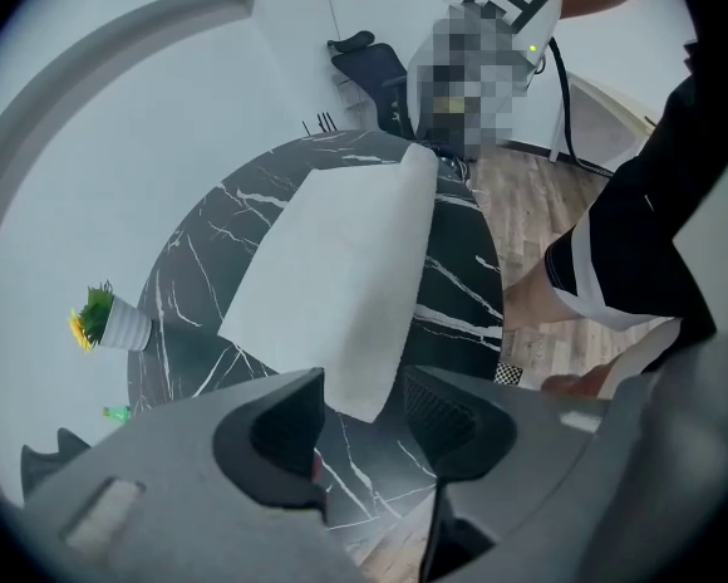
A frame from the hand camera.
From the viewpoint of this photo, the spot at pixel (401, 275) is 6.9 in away.
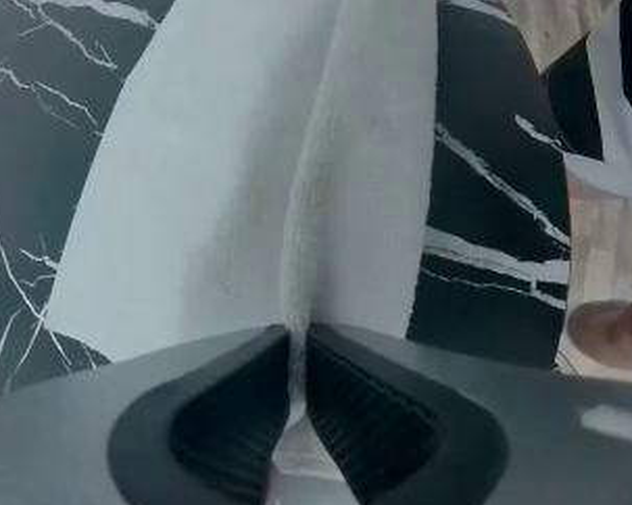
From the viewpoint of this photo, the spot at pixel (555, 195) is 4.8 in away.
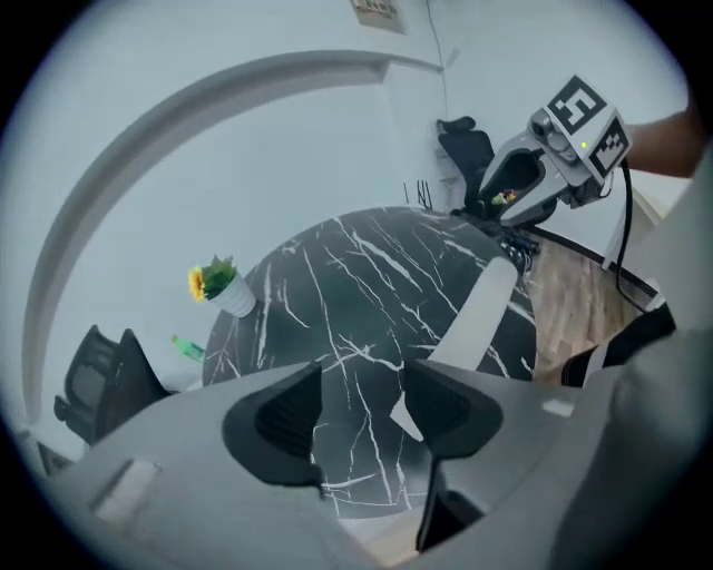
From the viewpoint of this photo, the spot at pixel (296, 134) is 25.3 in away.
